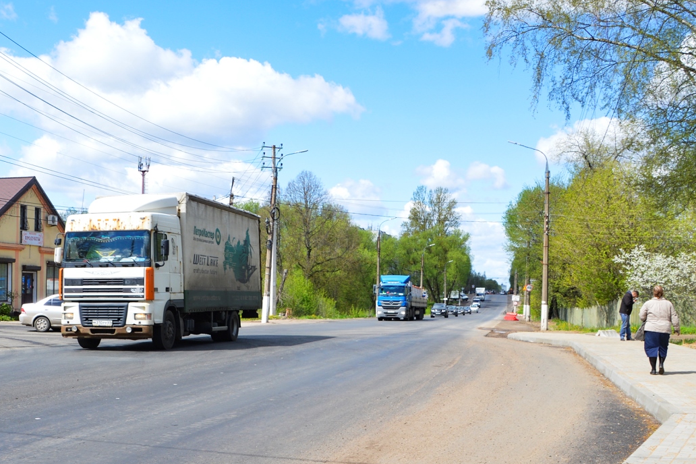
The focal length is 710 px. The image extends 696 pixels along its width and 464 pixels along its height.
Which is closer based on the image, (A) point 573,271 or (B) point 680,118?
(B) point 680,118

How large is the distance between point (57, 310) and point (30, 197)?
17010 millimetres

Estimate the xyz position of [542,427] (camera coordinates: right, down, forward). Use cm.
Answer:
(232, 233, 854)

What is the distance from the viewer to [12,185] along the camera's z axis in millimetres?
40533

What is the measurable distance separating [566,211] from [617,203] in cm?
555

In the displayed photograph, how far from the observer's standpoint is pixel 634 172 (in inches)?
832

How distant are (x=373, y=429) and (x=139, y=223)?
33.7 ft

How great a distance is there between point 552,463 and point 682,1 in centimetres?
1369

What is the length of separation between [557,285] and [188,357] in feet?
147

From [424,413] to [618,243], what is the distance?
3499cm

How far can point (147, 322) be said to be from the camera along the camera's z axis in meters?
16.6

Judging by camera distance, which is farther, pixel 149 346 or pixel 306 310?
pixel 306 310

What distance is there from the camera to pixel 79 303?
16988mm

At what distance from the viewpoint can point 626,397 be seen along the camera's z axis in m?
11.3

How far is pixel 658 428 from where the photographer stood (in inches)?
322

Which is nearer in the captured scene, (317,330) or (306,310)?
(317,330)

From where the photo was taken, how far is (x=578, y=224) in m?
43.0

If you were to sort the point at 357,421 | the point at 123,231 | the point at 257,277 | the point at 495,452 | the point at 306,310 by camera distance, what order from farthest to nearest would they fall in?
1. the point at 306,310
2. the point at 257,277
3. the point at 123,231
4. the point at 357,421
5. the point at 495,452

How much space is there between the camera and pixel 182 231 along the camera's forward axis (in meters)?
18.0

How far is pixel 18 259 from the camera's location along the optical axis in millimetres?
39553

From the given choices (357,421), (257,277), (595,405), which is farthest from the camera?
(257,277)

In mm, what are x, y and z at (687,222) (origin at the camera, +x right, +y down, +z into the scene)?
(17340, -462, 36687)

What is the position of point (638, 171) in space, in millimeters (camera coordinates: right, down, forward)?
(8054, -1673, 19922)
